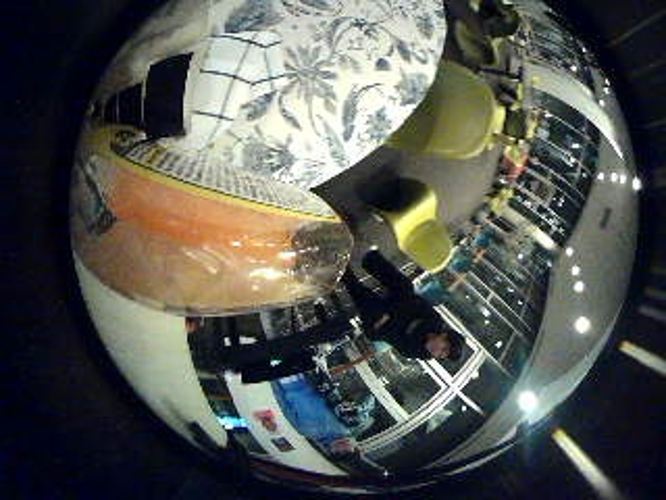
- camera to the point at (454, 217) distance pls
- Approx. 3161 millimetres
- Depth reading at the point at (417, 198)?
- Approx. 1438 millimetres
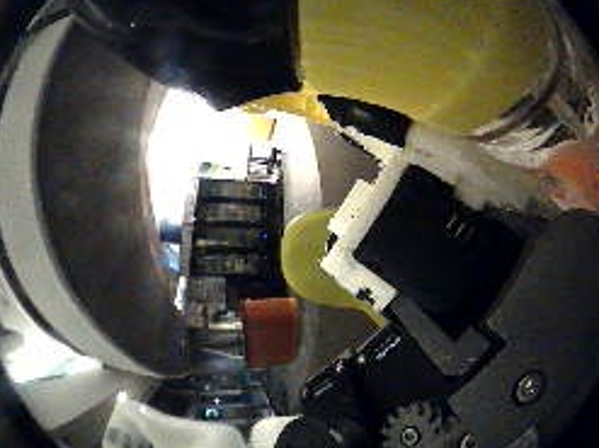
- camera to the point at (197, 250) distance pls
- Approx. 2784 millimetres
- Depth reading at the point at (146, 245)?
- Approx. 2191 millimetres
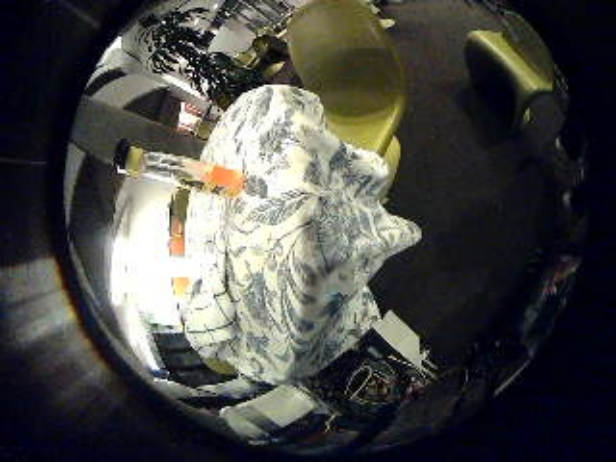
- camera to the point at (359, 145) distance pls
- Approx. 471 millimetres
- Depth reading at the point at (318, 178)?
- Approx. 178 millimetres
